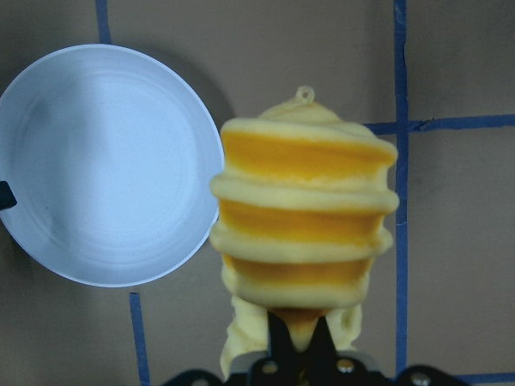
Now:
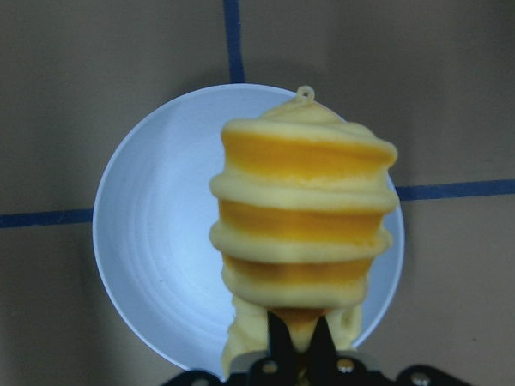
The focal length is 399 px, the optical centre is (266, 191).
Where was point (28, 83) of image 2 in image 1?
out of view
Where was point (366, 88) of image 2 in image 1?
[204, 53]
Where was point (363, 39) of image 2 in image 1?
[200, 15]
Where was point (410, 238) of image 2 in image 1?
hidden
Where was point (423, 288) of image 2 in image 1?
hidden
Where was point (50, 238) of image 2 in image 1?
out of view
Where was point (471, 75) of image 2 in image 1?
[283, 44]
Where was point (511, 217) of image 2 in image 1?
hidden
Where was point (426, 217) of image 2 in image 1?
hidden
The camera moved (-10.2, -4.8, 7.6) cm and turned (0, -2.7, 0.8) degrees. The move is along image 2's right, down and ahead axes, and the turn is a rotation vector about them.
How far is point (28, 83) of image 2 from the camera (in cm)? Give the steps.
Same point in image 1: out of view, so can't triangulate
Depth by eye: about 27.6 cm
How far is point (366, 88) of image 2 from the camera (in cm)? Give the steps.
Same point in image 1: (204, 53)
Lens distortion: small
With the camera's turn undone = (204, 53) rotated by (0, 2.7, -0.8) degrees = (221, 55)
Disparity in x = 221 - 366 = -145 px
Pixels from centre = 221 - 266 = -45 px
Depth = (focal length * move right - pixels from centre * move ahead) / disparity = (399 * (-10.2) - (-45) * 7.6) / (-145) = (-4069.8 - (-342)) / (-145) = -3727.8 / (-145) = 25.7 cm
